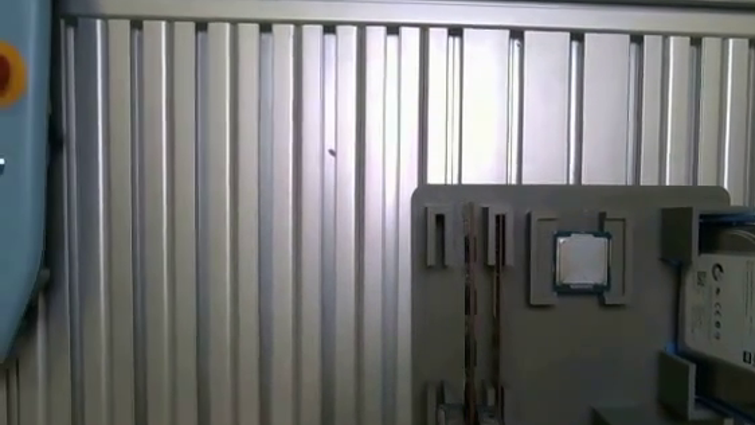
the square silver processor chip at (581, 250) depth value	0.33m
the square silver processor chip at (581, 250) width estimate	0.03m
